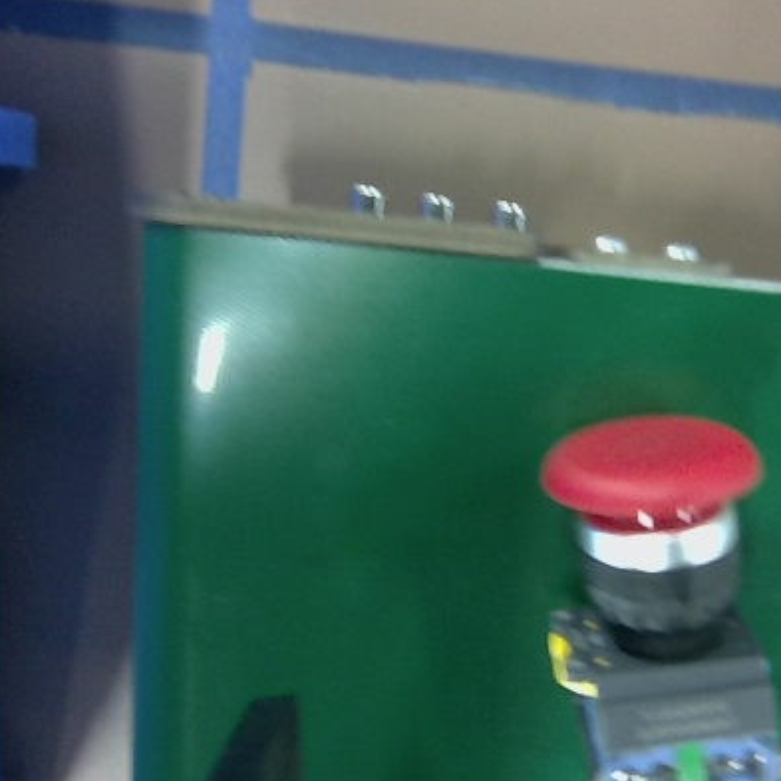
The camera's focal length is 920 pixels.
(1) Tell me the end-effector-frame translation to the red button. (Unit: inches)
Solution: right by 0.9 inches, then up by 1.5 inches, then forward by 1.0 inches
